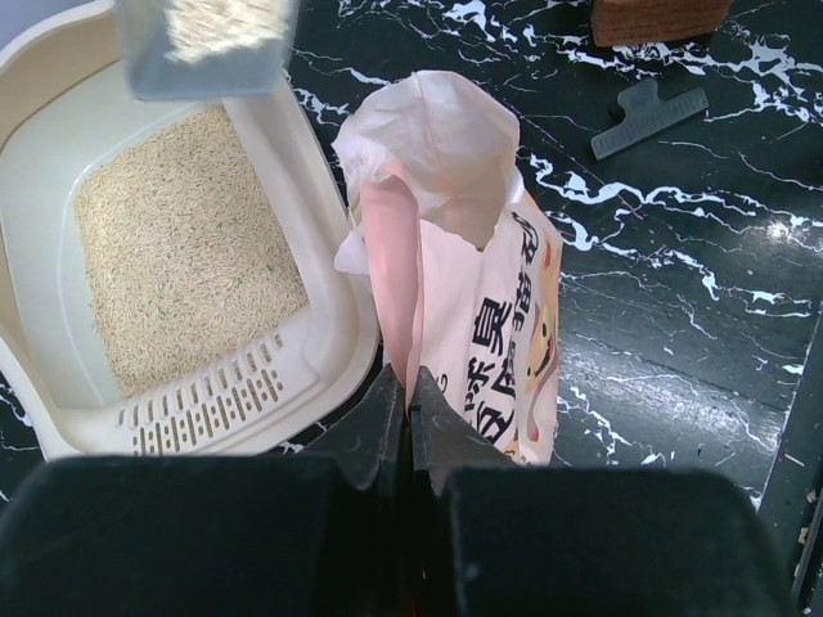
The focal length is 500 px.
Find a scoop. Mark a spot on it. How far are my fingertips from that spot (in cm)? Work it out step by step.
Where the fingertips would meet: pixel (406, 378), depth ≈ 14.9 cm
Scoop: pixel (189, 50), depth ≈ 16.9 cm
Ahead = object depth - fingertip depth = 16.9 - 14.9 = 2.0 cm
Right of the fingertips ≈ -7.4 cm
Down from the fingertips ≈ -10.9 cm
Distance = sqrt(ahead^2 + right^2 + down^2) = sqrt(2.0^2 + (-7.4)^2 + (-10.9)^2) = 13.3 cm
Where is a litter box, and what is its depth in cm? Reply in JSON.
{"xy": [72, 115], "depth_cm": 44.3}
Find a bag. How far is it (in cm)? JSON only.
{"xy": [453, 247], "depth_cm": 16.7}
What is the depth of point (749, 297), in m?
0.38
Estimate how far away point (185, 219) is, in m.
0.46
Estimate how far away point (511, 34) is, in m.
0.45
